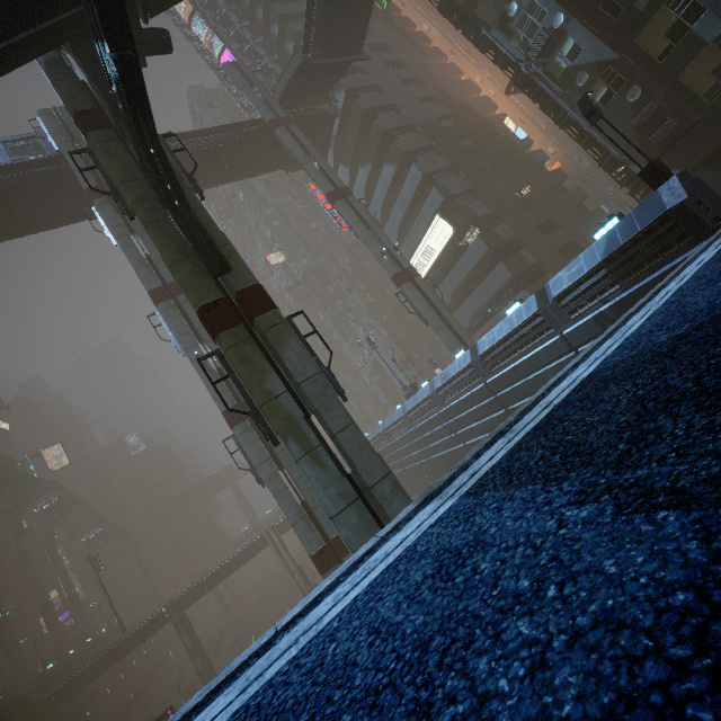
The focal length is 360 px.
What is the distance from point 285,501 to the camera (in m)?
19.2

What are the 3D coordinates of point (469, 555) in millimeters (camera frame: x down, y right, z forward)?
(1135, 631, 2094)

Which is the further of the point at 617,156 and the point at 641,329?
the point at 617,156

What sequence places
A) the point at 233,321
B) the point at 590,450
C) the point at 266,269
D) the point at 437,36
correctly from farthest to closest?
the point at 266,269 > the point at 437,36 > the point at 233,321 > the point at 590,450

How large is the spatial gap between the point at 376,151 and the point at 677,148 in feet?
78.3

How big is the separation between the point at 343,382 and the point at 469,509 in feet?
222

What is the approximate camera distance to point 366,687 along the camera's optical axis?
160 centimetres

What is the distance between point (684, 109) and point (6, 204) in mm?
41626

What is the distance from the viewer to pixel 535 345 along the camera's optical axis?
696 inches

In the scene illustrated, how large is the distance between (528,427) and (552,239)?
116 feet

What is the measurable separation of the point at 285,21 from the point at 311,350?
44.5 meters

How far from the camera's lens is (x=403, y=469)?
3647 centimetres

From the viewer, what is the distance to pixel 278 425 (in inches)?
395

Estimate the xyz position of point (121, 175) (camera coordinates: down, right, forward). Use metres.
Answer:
(-6.22, -8.03, 12.09)

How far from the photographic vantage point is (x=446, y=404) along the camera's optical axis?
26.0 metres

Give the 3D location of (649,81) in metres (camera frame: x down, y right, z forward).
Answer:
(-13.98, 14.49, 18.08)

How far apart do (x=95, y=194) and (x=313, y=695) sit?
30.7m

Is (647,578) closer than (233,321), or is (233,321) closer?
(647,578)

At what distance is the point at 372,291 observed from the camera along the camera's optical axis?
61.8 metres

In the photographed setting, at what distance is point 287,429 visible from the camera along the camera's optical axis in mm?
10094

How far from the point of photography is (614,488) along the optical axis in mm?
1726

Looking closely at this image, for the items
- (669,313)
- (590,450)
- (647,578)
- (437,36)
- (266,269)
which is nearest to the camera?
(647,578)

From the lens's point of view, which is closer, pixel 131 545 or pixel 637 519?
pixel 637 519
